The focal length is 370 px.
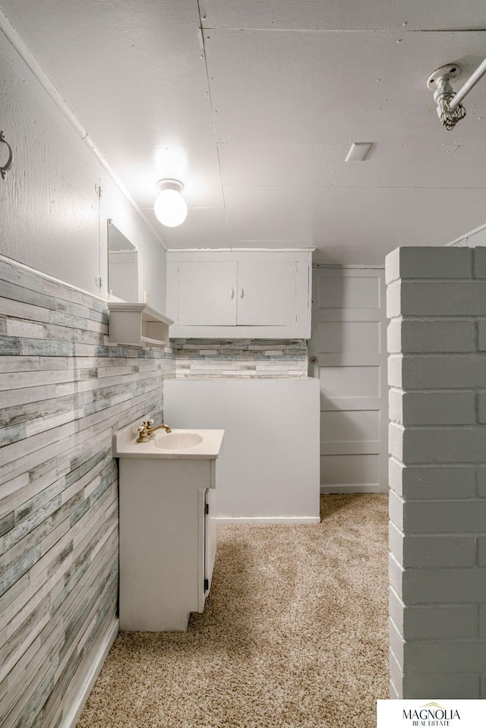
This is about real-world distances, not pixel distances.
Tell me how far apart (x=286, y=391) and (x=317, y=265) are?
1448 millimetres

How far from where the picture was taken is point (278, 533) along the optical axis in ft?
9.47

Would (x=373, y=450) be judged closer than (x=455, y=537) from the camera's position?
No

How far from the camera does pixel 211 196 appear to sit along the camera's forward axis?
2.14 meters

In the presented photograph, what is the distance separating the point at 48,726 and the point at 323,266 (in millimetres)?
3644

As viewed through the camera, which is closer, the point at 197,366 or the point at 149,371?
the point at 149,371

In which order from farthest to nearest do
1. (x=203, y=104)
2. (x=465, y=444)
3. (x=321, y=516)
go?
(x=321, y=516) → (x=203, y=104) → (x=465, y=444)

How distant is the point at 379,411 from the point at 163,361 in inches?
88.0

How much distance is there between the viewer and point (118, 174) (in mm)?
1885

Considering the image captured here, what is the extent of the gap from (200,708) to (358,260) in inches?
135

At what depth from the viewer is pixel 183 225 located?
2637 millimetres

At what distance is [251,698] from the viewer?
4.78 feet

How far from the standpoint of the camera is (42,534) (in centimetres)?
118

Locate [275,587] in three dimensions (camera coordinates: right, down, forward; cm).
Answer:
(19, 132, 216)

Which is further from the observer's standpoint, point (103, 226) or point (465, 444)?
point (103, 226)

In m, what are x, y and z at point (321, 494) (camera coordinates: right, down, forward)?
(0.80, 1.33, 3.71)

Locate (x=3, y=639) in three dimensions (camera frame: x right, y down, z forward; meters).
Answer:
(-0.64, 0.73, 0.97)

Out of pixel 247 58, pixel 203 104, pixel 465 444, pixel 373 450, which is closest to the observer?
pixel 465 444

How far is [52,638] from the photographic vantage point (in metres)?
1.22

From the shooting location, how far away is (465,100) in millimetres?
1330

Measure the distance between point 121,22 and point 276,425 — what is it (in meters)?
2.62

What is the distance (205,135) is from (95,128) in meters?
0.45

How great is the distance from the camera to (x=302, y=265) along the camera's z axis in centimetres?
323
